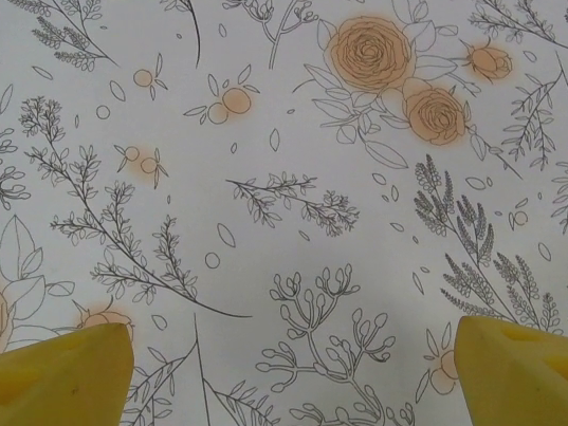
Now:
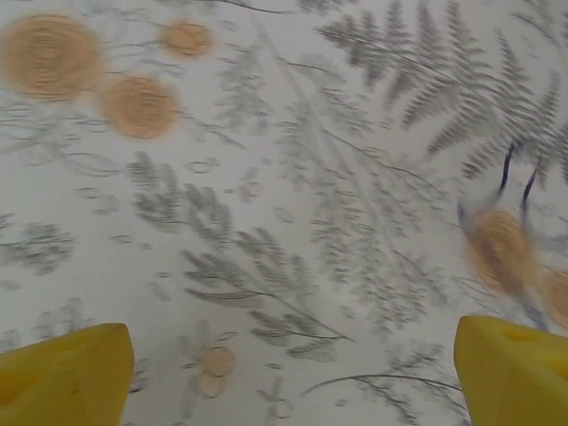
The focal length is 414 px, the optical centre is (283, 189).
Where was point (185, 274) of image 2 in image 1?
[444, 275]
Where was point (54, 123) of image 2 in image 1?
[363, 111]
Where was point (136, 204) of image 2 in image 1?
[415, 200]
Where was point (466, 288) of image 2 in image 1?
out of view
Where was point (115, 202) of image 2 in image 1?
[398, 193]
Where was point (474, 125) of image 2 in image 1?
out of view
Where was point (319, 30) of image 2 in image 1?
out of view
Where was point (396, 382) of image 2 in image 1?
out of view
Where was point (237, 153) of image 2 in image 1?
[512, 180]
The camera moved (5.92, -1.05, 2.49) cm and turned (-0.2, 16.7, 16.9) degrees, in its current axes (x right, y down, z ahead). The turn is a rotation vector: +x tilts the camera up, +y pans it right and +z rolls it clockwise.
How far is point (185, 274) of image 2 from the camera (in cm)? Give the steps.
In image 1: (444, 275)
Lens distortion: small
Without the rotation = (444, 275) rotated by (0.2, -16.7, -16.9) degrees = (334, 237)
Disparity in x = 334 - 185 = 149 px
Pixels from centre = 334 - 283 = 51 px
Depth = (focal length * move right - pixels from centre * move ahead) / disparity = (414 * 5.92 - 51 * 2.49) / 149 = (2450.88 - 126.99) / 149 = 2323.89 / 149 = 15.6 cm
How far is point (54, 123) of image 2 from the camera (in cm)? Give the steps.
In image 1: (363, 111)
Lens distortion: small
Without the rotation = (363, 111) rotated by (0.2, -16.7, -16.9) degrees = (217, 108)
Disparity in x = 217 - 54 = 163 px
Pixels from centre = 217 - 283 = -66 px
Depth = (focal length * move right - pixels from centre * move ahead) / disparity = (414 * 5.92 - (-66) * 2.49) / 163 = (2450.88 - (-164.34)) / 163 = 2615.22 / 163 = 16.0 cm
